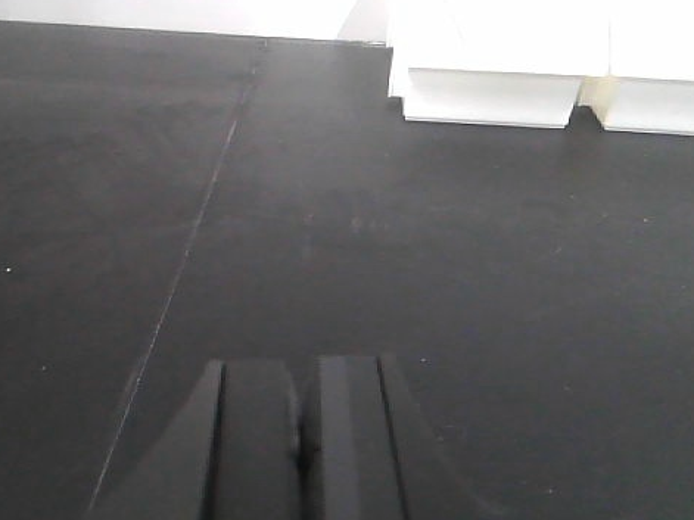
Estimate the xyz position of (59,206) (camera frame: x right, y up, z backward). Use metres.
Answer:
(-0.181, 0.033, -0.448)

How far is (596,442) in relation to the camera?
1.059 feet

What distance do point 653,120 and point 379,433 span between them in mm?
562

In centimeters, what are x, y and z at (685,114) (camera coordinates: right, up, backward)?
(26.2, 11.4, -58.2)

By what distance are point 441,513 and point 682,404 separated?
305mm

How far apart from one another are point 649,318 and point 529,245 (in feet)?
0.264

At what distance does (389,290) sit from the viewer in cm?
40.0

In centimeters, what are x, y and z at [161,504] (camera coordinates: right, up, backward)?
(-2.0, -2.6, -7.8)

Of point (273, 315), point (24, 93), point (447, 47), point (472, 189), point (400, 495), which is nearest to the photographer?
point (400, 495)

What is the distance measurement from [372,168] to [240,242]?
0.431ft

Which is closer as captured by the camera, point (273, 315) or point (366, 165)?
point (273, 315)

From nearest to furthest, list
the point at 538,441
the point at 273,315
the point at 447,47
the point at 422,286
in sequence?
1. the point at 538,441
2. the point at 273,315
3. the point at 422,286
4. the point at 447,47

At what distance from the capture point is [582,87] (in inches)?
24.56

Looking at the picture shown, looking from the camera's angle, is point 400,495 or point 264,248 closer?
point 400,495

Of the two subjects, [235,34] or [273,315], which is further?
[235,34]

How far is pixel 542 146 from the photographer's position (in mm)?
564

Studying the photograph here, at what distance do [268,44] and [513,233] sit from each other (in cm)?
38.6

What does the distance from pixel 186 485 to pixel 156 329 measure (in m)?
0.290

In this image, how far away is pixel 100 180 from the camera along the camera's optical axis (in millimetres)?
481

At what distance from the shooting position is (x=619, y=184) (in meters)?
0.521

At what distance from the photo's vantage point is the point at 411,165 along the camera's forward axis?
52.6 cm

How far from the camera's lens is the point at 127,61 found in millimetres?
669

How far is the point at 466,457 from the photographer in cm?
31.0
